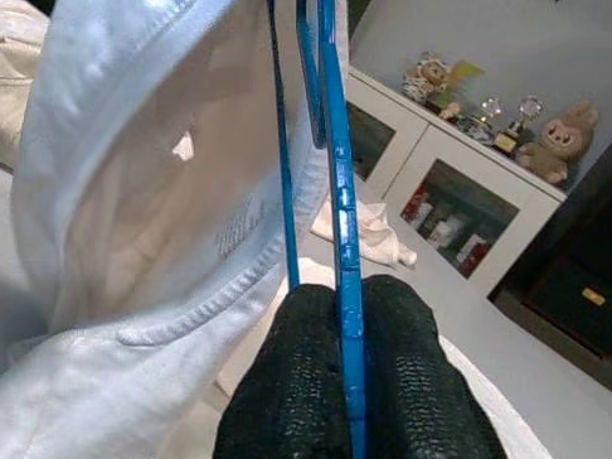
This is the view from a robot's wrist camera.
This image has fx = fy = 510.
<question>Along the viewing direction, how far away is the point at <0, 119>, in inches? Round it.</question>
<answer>16 inches</answer>
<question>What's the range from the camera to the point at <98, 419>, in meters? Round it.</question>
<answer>0.22 meters</answer>
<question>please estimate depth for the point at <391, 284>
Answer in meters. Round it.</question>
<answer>0.09 meters</answer>
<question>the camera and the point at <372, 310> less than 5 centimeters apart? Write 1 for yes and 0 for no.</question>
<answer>0</answer>
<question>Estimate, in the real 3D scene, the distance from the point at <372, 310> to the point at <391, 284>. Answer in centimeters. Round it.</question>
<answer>1 centimeter</answer>
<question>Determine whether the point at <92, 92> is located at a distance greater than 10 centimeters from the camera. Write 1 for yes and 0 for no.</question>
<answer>1</answer>
